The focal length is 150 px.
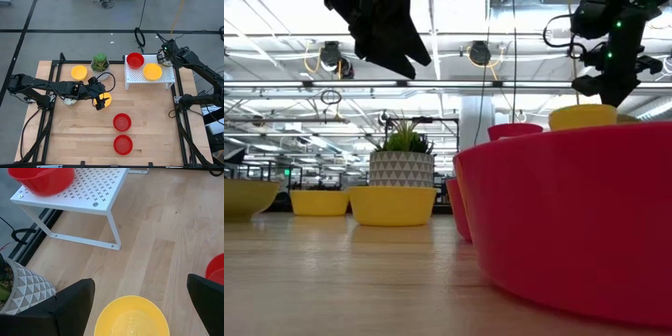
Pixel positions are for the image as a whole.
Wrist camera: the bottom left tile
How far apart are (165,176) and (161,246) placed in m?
0.263

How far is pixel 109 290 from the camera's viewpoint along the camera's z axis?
1.053 ft

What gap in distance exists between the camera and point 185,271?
0.304 m

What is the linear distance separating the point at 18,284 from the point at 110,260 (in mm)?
185

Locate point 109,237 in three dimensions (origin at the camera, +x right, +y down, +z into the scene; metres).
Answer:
(-0.004, -0.038, 0.393)

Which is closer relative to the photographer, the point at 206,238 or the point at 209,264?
the point at 209,264

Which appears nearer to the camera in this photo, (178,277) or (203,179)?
(178,277)

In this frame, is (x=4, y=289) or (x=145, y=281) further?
(x=145, y=281)

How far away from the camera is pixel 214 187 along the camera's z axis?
15.71 inches

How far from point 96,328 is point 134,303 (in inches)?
2.93

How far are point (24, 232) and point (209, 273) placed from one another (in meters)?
1.613

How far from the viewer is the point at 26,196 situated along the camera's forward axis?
0.320m

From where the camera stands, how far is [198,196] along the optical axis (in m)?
0.396

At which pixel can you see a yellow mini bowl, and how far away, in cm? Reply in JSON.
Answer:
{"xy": [131, 318], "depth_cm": 27.7}

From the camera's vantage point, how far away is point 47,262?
1.302ft

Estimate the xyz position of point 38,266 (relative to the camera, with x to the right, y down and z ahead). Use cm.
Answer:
(-18.1, 3.7, 39.5)

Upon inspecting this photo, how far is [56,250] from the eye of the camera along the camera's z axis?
41.0 centimetres

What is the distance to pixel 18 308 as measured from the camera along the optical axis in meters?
0.231
